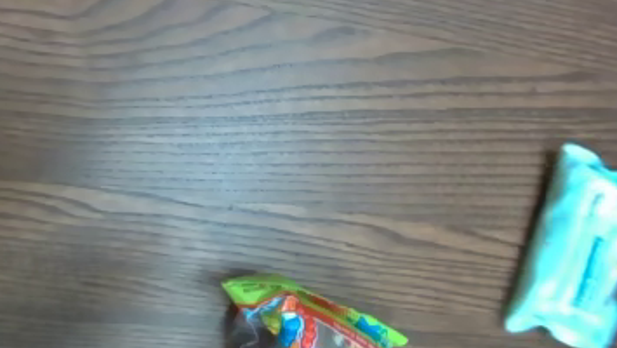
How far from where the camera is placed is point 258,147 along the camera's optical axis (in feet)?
1.166

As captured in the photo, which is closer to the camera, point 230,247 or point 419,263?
point 230,247

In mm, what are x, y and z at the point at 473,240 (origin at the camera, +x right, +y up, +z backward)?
(111, -47, -410)

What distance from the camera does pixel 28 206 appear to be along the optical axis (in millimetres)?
305

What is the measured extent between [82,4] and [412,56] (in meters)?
0.212

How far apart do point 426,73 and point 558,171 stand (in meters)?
0.118

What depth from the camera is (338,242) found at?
14.73 inches

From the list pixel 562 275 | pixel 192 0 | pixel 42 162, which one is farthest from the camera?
pixel 562 275

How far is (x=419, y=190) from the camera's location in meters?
0.396

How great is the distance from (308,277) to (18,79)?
214mm

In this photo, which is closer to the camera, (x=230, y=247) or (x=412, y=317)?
(x=230, y=247)

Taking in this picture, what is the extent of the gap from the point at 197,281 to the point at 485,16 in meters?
0.263

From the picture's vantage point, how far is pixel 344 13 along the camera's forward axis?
37.8cm

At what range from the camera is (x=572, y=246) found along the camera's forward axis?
40.5cm

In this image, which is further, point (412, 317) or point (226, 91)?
point (412, 317)

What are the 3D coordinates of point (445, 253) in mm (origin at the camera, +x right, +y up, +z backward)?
(91, -55, -402)

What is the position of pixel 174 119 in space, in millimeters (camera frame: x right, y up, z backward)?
(-81, 33, -337)

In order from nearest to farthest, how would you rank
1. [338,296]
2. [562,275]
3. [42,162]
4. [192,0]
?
1. [42,162]
2. [192,0]
3. [338,296]
4. [562,275]

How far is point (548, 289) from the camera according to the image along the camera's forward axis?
40.5cm

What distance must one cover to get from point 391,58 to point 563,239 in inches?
6.59

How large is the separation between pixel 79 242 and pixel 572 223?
1.055 feet

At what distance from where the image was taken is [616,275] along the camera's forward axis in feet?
1.361

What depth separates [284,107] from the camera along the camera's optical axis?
0.362m
